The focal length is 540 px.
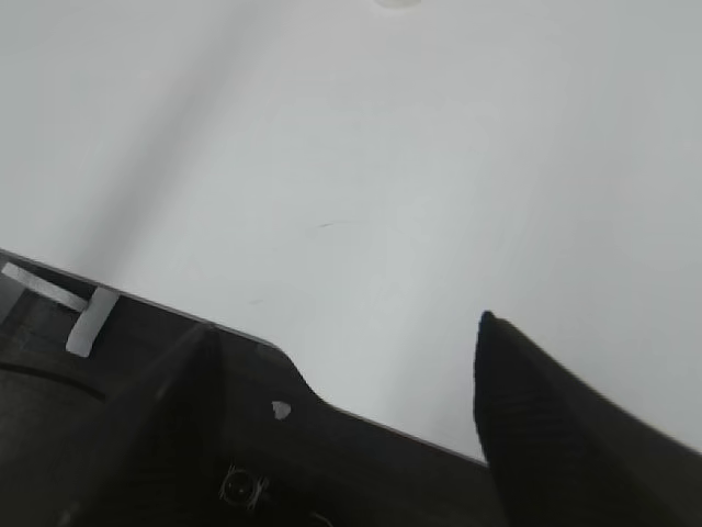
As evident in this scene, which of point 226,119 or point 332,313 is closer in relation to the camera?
point 332,313

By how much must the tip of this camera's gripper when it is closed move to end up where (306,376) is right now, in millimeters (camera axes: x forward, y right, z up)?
(235, -30, -62)

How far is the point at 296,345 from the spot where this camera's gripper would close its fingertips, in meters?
0.251

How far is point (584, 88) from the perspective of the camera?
0.432m

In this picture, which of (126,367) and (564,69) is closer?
(564,69)

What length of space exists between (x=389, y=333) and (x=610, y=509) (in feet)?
0.982

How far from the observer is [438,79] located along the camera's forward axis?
45.4cm

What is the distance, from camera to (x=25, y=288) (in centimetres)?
131.3

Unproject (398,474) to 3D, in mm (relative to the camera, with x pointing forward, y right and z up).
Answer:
(1063, 89, -454)

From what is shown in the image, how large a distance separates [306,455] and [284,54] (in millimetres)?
858

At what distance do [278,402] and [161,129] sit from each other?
32.02 inches

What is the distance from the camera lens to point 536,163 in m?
0.408

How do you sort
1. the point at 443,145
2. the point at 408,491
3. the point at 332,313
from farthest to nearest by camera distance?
the point at 408,491 → the point at 443,145 → the point at 332,313

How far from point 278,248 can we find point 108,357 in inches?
38.81

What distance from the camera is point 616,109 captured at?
420mm

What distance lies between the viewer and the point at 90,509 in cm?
6.1

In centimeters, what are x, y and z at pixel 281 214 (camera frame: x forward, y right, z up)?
(41.4, -5.6, 2.2)

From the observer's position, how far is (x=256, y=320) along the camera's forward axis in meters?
0.377

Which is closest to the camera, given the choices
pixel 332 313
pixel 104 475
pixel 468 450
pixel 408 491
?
pixel 104 475

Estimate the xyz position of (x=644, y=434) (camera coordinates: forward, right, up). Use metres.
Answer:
(0.076, 0.041, -0.027)

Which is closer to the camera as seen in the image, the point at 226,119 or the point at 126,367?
the point at 226,119

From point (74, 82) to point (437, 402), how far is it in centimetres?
42.9

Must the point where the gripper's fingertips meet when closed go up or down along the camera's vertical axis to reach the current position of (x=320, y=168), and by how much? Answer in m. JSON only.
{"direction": "up", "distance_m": 0.085}

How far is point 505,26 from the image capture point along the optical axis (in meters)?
0.470

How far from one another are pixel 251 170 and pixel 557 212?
0.237 meters

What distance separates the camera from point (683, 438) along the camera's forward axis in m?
0.315

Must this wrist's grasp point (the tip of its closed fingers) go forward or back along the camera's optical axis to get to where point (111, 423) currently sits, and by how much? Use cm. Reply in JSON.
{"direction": "back", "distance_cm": 4.1}
